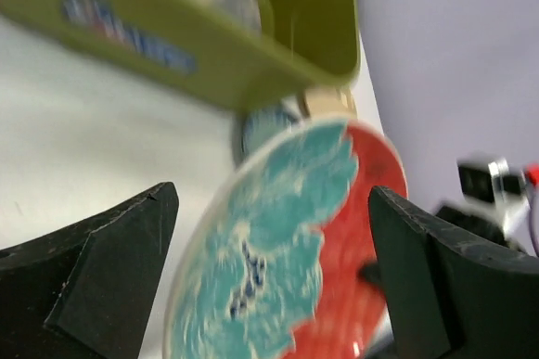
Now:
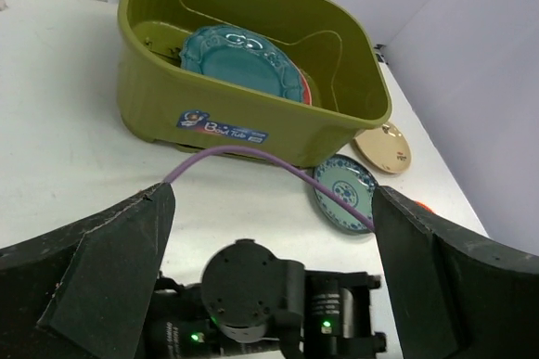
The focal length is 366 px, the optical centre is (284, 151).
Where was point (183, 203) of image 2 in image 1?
[53, 124]
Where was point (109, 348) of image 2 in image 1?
on the gripper
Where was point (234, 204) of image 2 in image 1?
[131, 139]
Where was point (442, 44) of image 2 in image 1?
[421, 8]
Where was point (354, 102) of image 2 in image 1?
[315, 46]
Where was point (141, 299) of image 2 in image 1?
on the gripper
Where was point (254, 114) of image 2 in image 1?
[180, 26]
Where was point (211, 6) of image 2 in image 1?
out of view
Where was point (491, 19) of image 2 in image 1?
out of view
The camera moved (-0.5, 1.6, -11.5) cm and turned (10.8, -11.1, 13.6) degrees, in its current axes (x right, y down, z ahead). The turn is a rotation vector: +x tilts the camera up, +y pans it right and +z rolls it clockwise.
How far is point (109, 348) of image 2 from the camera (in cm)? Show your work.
Match in image 1: it moves with the camera, so can't triangulate
Estimated depth: about 9.7 cm
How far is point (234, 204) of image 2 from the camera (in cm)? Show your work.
Match in image 1: (131, 139)
Lens distortion: small
Without the rotation = (131, 139) rotated by (-10.8, 11.1, -13.6) degrees = (216, 234)
Disparity in y = 234 - 204 = 30 px
Pixels from centre = 234 - 151 = 83 px
Depth = (focal length * move down - pixels from centre * move ahead) / disparity = (366 * 1.6 - 83 * (-11.5)) / 30 = (585.6 - (-954.5)) / 30 = 1540.1 / 30 = 51.3 cm
